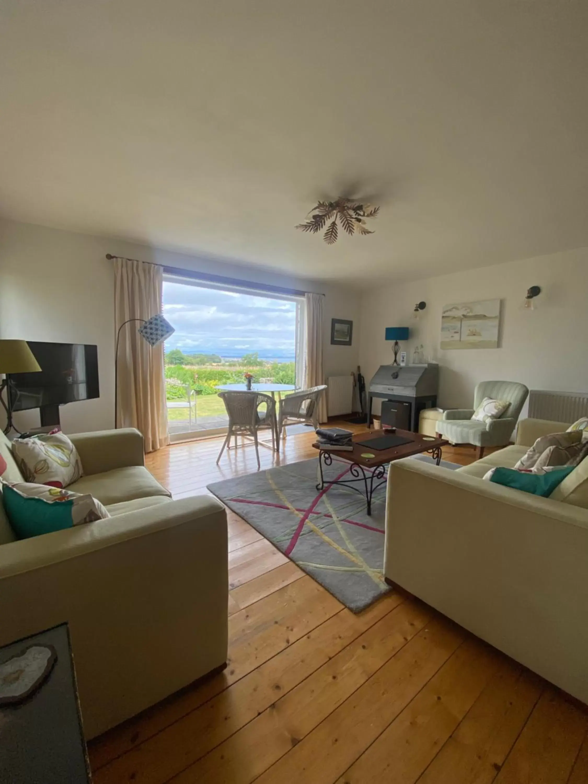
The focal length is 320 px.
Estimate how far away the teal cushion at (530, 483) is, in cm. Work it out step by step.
Endpoints: (486, 479), (566, 477)
Real size ≈ 30.5 cm
Size in the image = √((566 − 486)² + (479 − 477)²) = 80 px
Depth = focal length × real size / size in the image = 320 × 30.5 / 80 = 122.0 cm
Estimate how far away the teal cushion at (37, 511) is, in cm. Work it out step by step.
Endpoints: (2, 503), (73, 503)
Real size ≈ 21.2 cm
Size in the image = 73 − 2 = 71 px
Depth = focal length × real size / size in the image = 320 × 21.2 / 71 = 95.5 cm
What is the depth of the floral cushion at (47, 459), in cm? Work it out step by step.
Endpoints: (14, 459), (80, 459)
Real size ≈ 32.8 cm
Size in the image = 80 − 14 = 66 px
Depth = focal length × real size / size in the image = 320 × 32.8 / 66 = 159.0 cm
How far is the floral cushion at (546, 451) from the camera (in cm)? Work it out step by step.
Endpoints: (514, 467), (587, 442)
Real size ≈ 39.6 cm
Size in the image = √((587 − 514)² + (467 − 442)²) = 77 px
Depth = focal length × real size / size in the image = 320 × 39.6 / 77 = 164.6 cm
